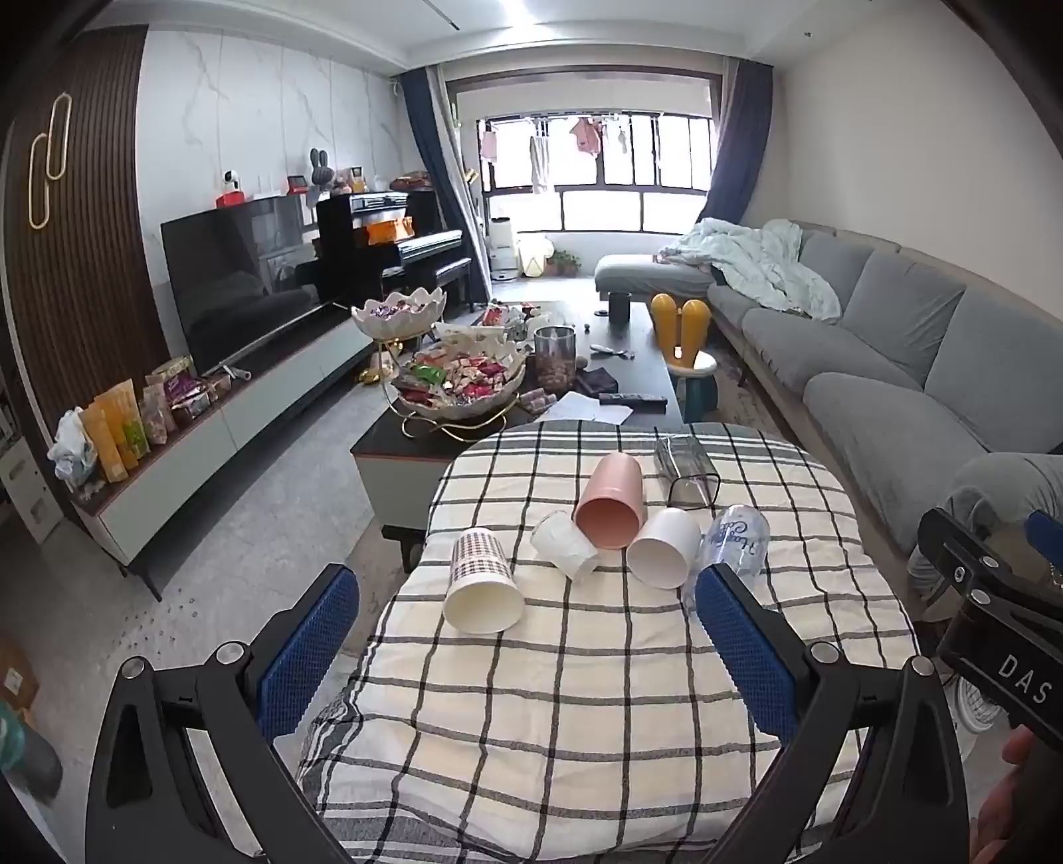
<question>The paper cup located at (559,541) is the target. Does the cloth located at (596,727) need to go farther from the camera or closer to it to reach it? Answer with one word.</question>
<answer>farther</answer>
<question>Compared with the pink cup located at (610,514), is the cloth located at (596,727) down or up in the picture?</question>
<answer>down</answer>
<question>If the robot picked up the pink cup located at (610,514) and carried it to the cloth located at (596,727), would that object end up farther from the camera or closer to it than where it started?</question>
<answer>closer</answer>
